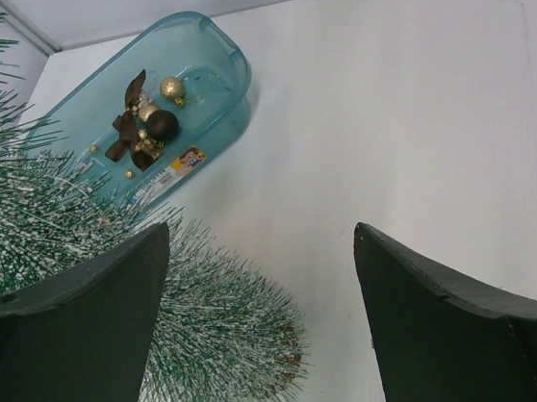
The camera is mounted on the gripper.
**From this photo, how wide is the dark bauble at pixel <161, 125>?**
about 4.8 centimeters

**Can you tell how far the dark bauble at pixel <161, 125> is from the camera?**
about 53.9 centimeters

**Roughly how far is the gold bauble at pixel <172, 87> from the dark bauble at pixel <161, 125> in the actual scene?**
about 7.7 centimeters

